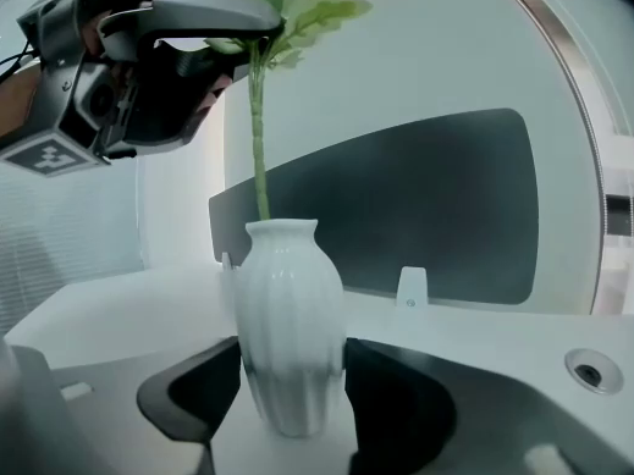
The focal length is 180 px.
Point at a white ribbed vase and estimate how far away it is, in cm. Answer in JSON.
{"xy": [290, 308], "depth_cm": 7.5}
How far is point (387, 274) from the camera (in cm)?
25.3
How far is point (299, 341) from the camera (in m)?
0.08
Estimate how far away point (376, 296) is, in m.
0.28
